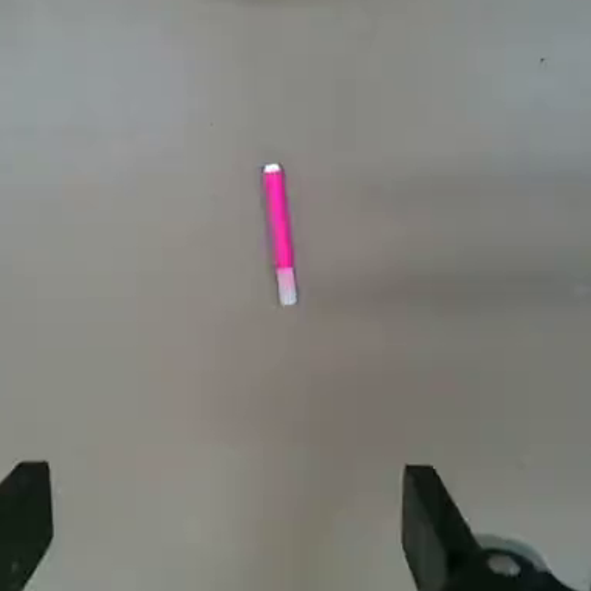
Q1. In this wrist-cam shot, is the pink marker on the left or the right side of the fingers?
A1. Right, I think.

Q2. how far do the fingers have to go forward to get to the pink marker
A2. Roughly 41.1 cm ahead of the tips.

